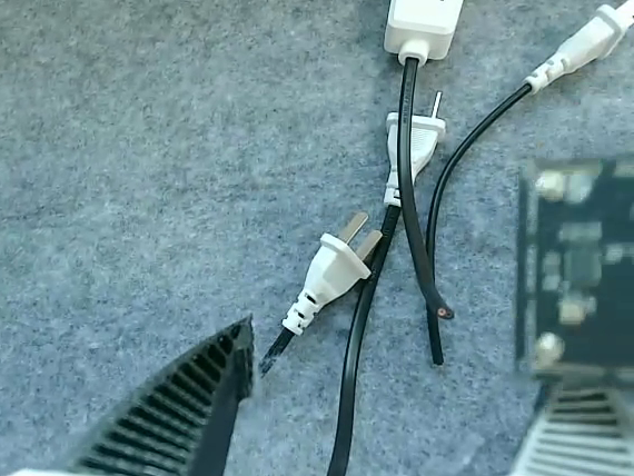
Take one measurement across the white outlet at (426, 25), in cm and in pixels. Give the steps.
Actual span: about 3.3 cm
Edge pixels: (387, 19), (455, 30)
Apparent span = sqrt((455 - 387)^2 + (30 - 19)^2) = 69 px
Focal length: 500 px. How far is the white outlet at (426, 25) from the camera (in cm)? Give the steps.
Depth = focal length * actual span / apparent span = 500 * 3.3 / 69 = 23.9 cm
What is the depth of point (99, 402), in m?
0.22
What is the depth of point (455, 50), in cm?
26.1
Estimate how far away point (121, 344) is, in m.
0.23
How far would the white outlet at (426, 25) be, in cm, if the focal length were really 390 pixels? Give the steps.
Depth = focal length * actual span / apparent span = 390 * 3.3 / 69 = 18.7 cm
